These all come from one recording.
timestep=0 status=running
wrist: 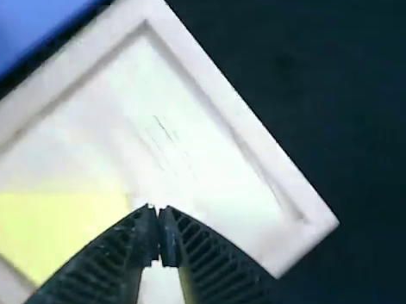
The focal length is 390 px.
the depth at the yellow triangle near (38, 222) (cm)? 15.5 centimetres
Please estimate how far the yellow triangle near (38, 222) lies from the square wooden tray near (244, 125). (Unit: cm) 9.3 centimetres
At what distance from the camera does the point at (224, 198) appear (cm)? 16.9 centimetres
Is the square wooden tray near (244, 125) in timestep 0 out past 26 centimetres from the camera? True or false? False
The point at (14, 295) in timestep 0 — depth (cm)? 15.3 centimetres
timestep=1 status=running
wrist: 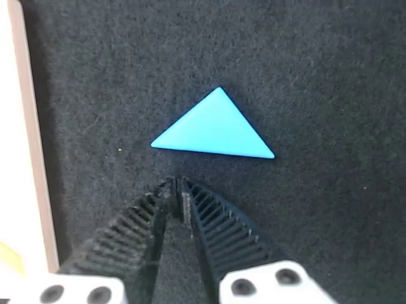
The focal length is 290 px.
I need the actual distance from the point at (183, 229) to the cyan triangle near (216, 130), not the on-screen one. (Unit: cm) 4.9 centimetres
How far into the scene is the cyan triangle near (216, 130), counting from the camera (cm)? 10.8 centimetres
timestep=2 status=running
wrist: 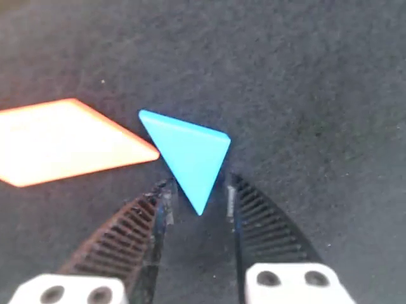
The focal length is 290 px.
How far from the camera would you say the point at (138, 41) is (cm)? 9.6 centimetres
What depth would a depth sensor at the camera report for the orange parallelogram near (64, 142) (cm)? 9.7 centimetres
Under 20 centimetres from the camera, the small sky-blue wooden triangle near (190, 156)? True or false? True
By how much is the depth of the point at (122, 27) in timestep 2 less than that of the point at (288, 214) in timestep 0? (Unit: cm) 7.9 centimetres
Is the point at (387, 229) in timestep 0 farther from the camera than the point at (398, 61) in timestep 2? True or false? True
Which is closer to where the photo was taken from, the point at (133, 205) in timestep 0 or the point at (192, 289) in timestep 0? The point at (192, 289) in timestep 0
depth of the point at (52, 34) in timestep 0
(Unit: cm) 14.9 centimetres
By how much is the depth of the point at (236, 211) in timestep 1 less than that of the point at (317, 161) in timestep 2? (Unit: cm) 2.7 centimetres
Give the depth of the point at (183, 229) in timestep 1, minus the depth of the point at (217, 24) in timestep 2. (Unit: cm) 2.9 centimetres
